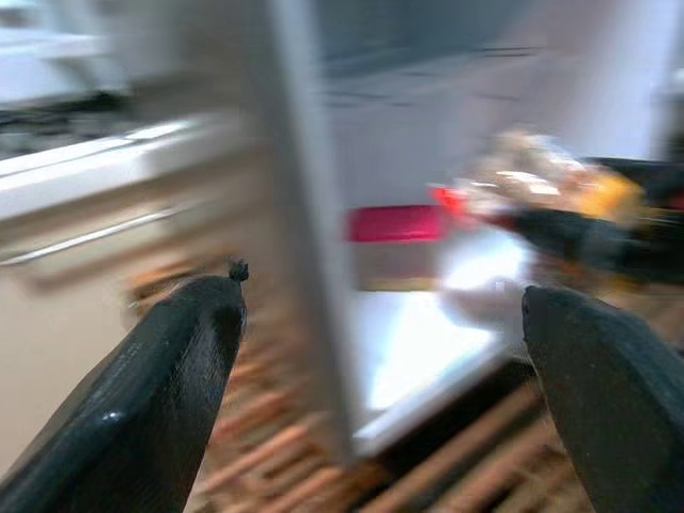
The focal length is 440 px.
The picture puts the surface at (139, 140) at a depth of 57.8 cm.
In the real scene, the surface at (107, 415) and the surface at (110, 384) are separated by 0.5 cm, point to point.
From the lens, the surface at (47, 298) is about 57.8 cm away.
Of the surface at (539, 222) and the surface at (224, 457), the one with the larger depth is the surface at (224, 457).
